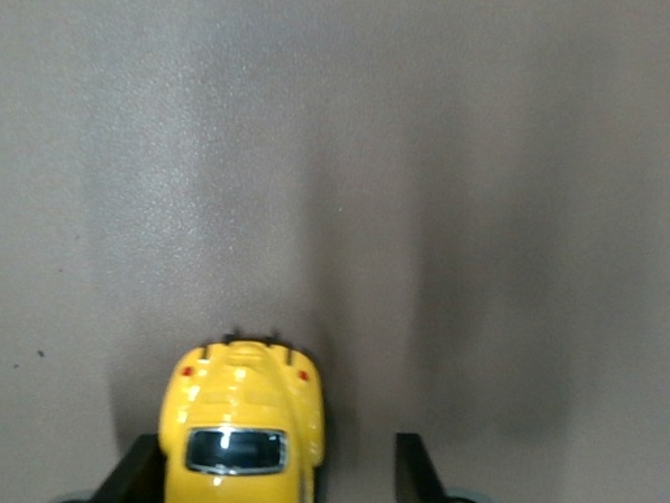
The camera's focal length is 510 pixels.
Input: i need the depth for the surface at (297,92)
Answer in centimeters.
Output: 12.9 cm
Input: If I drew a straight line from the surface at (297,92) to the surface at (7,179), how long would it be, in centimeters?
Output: 7.9 cm
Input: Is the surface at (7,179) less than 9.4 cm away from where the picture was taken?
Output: No
